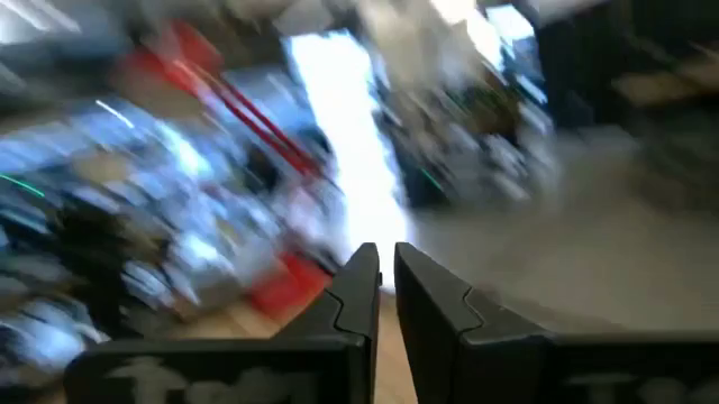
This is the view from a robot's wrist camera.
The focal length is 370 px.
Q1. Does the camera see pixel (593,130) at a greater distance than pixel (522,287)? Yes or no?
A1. Yes

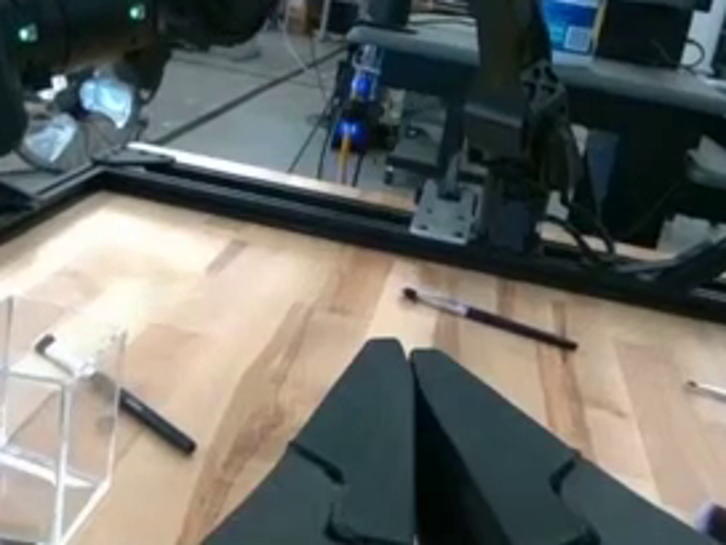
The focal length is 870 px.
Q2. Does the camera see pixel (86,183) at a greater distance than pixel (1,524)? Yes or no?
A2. Yes

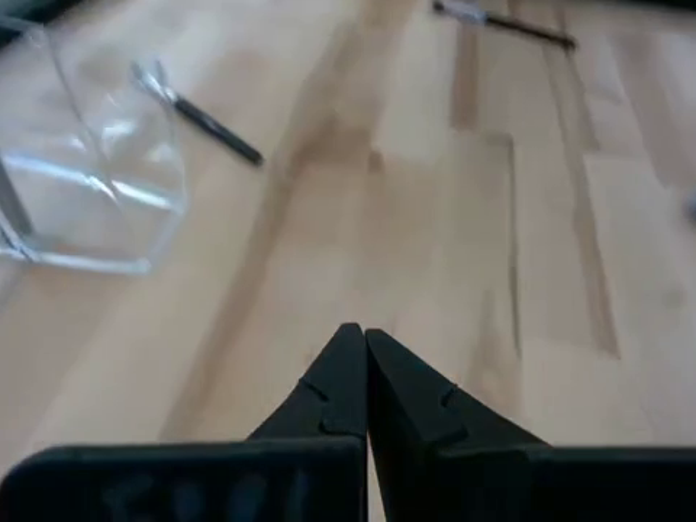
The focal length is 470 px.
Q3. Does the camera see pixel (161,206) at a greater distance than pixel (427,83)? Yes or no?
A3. No

